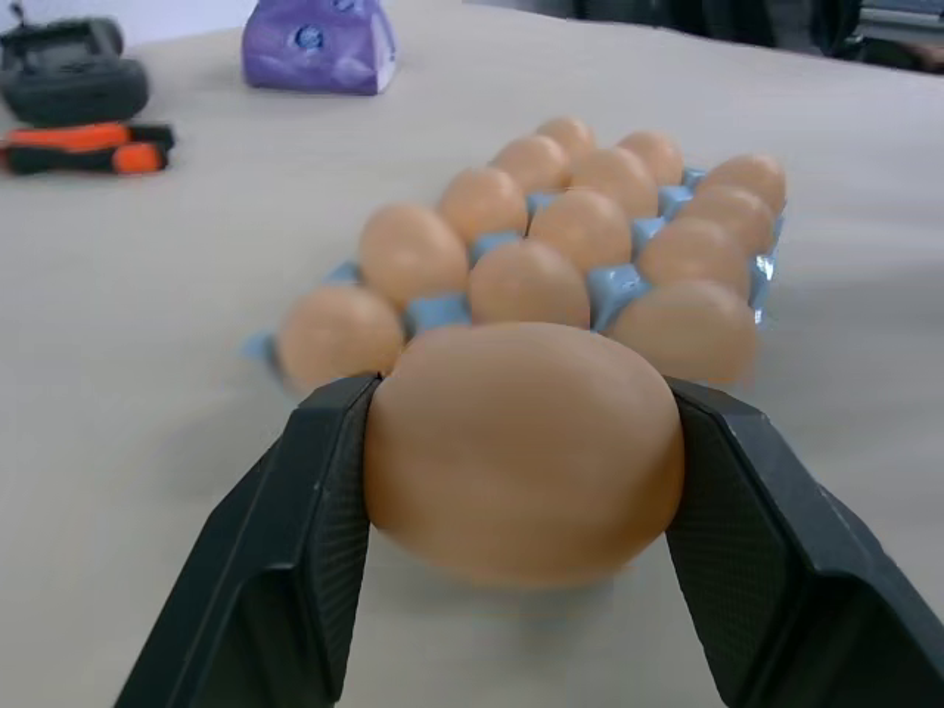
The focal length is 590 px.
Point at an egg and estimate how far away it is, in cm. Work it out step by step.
Location: (525, 453)
Opposite edges: (365, 456), (683, 456)
Size in pixels = 683 - 365 = 318 px
Actual size ≈ 4.7 cm
Distance = focal length · actual size / size in pixels = 590 · 4.7 / 318 = 8.7 cm
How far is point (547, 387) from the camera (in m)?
0.09
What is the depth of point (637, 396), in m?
0.09
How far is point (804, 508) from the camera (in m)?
0.06
